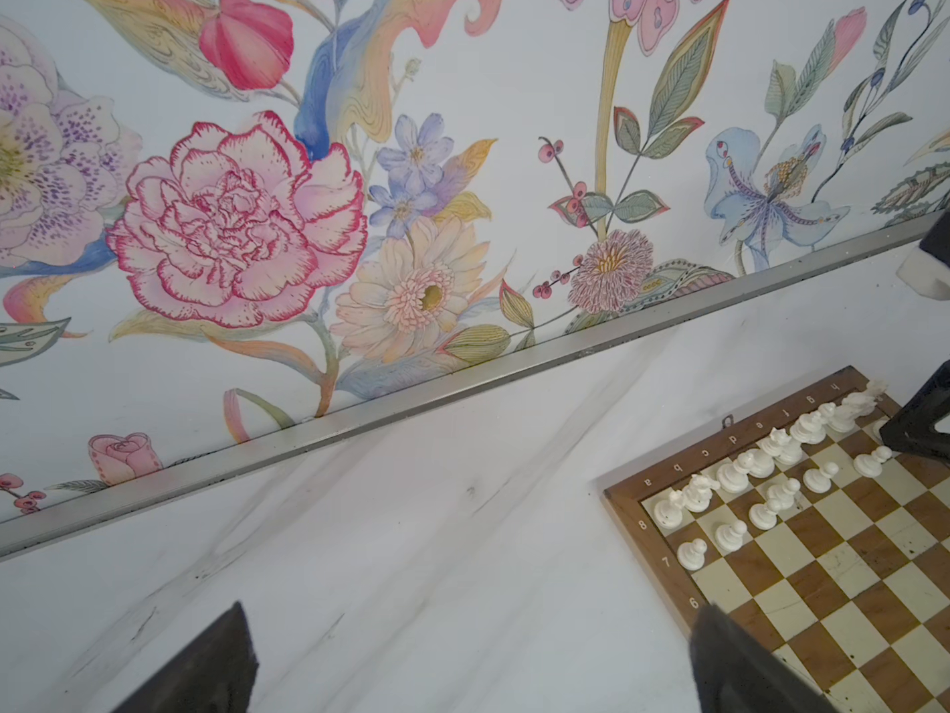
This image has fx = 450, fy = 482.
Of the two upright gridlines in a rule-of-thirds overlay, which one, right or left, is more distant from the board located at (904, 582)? left
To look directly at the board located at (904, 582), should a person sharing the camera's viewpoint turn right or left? right
